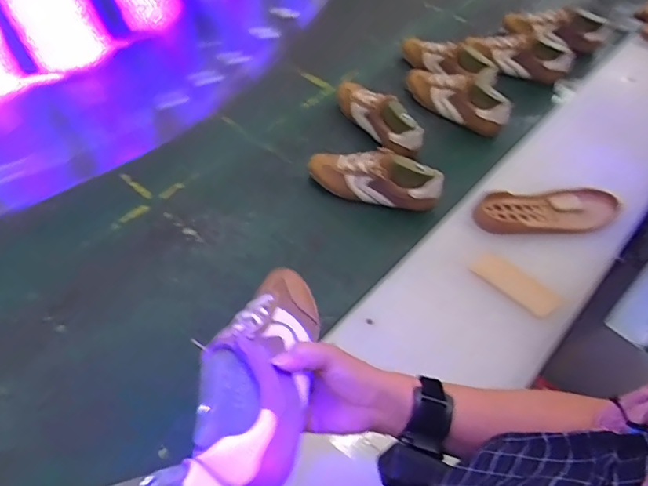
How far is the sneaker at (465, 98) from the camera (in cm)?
104.9
